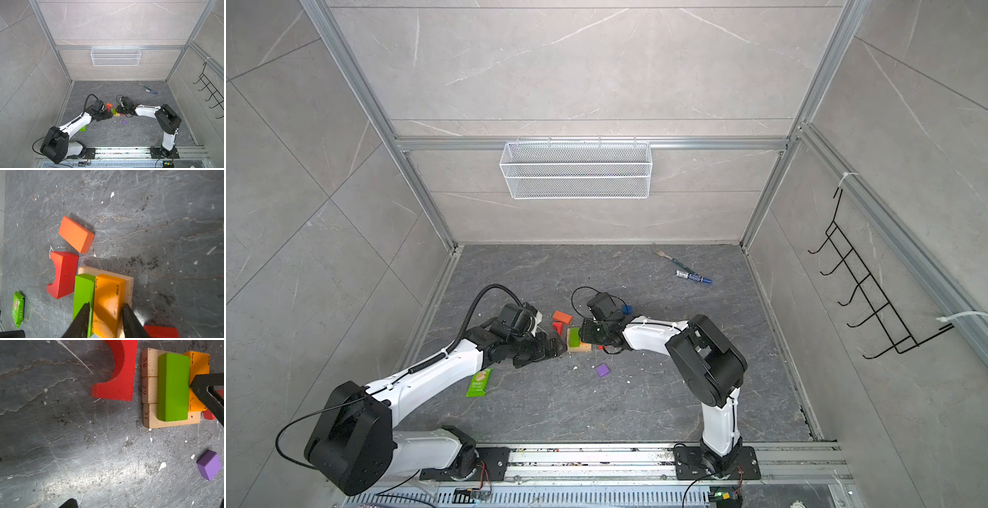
the purple cube at x=209, y=464 z-depth (mm): 179
foreground pick, the surface at x=207, y=453 vs the red arch at x=121, y=357: red arch at x=121, y=357
measured distance the red arch at x=121, y=357 to the green bar at x=173, y=387 (mm): 54
measured depth of the green bar at x=173, y=387 (mm): 132
the surface at x=162, y=394 z-depth (mm): 135
lens-to-surface at x=32, y=473 distance (mm): 143
distance from camera to the surface at x=62, y=352 (mm): 134
